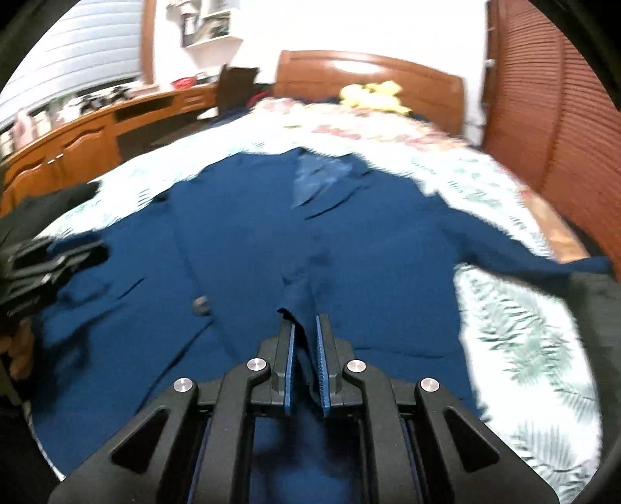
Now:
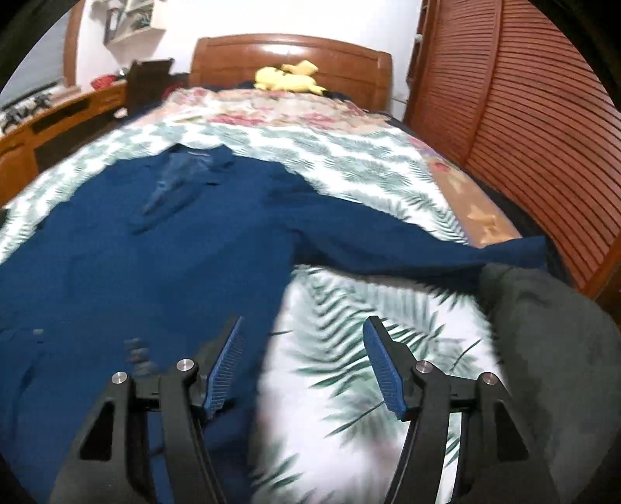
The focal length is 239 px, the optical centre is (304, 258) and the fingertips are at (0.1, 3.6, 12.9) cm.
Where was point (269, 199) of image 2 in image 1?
[422, 208]
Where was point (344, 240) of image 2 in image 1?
[491, 247]
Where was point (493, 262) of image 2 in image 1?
[577, 271]
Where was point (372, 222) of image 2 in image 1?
[499, 235]
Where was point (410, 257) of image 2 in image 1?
[525, 264]
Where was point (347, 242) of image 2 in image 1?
[489, 248]
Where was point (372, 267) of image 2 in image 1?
[505, 269]
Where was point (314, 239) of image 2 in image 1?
[470, 245]
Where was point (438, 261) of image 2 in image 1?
[542, 267]
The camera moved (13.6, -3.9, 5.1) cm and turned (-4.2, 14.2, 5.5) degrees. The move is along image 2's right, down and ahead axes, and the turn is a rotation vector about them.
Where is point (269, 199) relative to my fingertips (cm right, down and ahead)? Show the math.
In image 1: (422, 208)
Lens distortion: too large to triangulate
Estimated depth: about 31.3 cm
Right of the camera: about -4.8 cm
Down from the camera: about -7.9 cm
From the fingertips = (right, down, depth) - fingertips = (-4.8, -7.9, 31.3) - (0.1, 3.6, 12.9) = (-4.9, -11.5, 18.4) cm
Is that point where the fingertips would close? no
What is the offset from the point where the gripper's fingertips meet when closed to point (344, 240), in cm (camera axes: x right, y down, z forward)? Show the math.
In image 1: (491, 247)
Lens distortion: too large to triangulate
Estimated depth: about 26.5 cm
Right of the camera = (x - centre x) * depth / focal length = (344 - 304) * 26.5 / 239 = 4.4 cm
Down from the camera = (y - centre y) * depth / focal length = (240 - 258) * 26.5 / 239 = -2.0 cm
From the fingertips = (right, down, depth) - fingertips = (4.4, -2.0, 26.5) - (0.1, 3.6, 12.9) = (4.3, -5.6, 13.6) cm
Is that point where the fingertips would close? no
